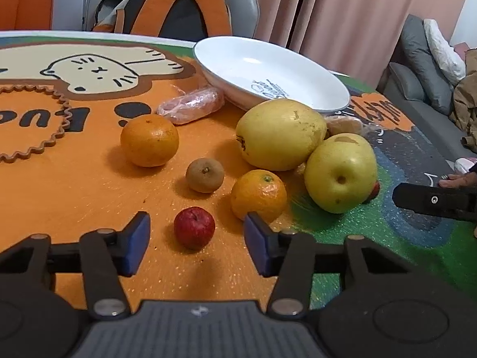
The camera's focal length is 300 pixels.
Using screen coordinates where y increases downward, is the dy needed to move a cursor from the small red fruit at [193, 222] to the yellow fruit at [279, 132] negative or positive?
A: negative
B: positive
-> A
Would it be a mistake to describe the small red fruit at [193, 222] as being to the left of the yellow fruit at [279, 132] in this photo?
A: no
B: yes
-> A
